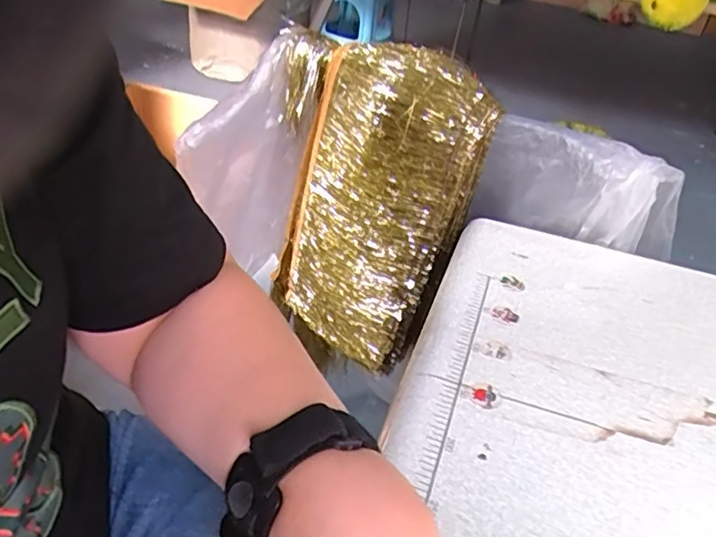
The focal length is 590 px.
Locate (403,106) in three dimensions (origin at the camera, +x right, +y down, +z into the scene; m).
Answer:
(0.047, -0.166, 0.598)

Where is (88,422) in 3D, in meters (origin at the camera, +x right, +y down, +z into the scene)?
(-0.242, 0.138, 0.530)

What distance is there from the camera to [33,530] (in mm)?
334

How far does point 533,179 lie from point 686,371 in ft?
0.775

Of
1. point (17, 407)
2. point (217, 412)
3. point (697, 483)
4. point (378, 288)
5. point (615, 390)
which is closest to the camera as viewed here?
point (17, 407)

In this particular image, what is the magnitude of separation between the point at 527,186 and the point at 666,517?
1.134 feet

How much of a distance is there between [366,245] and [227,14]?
2041mm

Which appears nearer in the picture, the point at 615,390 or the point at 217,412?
the point at 217,412

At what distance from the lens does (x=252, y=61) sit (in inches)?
97.95

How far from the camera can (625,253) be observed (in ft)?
1.973

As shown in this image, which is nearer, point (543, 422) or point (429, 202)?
point (543, 422)

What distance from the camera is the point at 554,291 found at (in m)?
0.543

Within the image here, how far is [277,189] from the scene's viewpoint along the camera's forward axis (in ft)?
2.873

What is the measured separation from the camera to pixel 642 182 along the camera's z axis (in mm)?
557

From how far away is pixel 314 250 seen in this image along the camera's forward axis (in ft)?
2.453

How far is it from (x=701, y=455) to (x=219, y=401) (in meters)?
0.337

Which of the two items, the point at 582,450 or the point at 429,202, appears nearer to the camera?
the point at 582,450

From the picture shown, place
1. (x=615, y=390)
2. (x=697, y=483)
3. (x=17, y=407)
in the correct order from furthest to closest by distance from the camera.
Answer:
(x=615, y=390)
(x=697, y=483)
(x=17, y=407)

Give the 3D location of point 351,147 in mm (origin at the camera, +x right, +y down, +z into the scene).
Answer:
(-7, -135, 652)

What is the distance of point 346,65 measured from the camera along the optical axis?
634 mm

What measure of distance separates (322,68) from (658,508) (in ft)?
1.816

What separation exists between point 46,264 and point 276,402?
0.396 ft

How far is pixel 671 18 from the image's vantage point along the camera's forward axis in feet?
5.921
